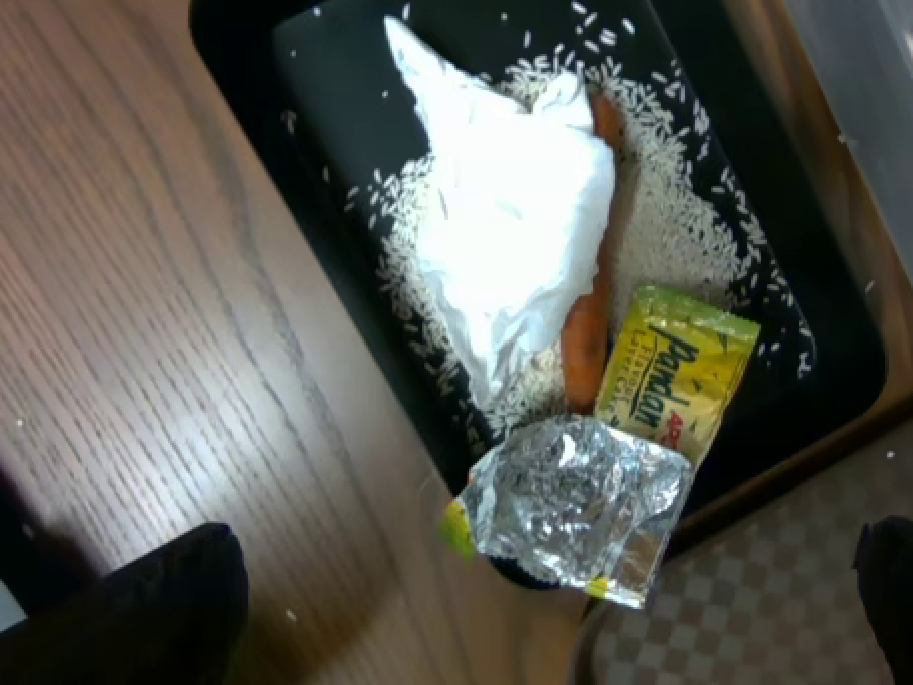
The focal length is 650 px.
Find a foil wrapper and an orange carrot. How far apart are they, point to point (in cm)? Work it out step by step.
Foil wrapper: pixel (571, 497), depth ≈ 25.9 cm
Orange carrot: pixel (585, 335), depth ≈ 27.4 cm
Difference in the image plane ≈ 6.5 cm
Depth difference = 27.4 − 25.9 = 1.5 cm
Distance = √(difference in the image plane² + depth difference²) = √(6.5² + 1.5²) = 6.7 cm
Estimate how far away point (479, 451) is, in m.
0.29
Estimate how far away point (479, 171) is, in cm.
25.8
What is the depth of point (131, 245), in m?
0.27
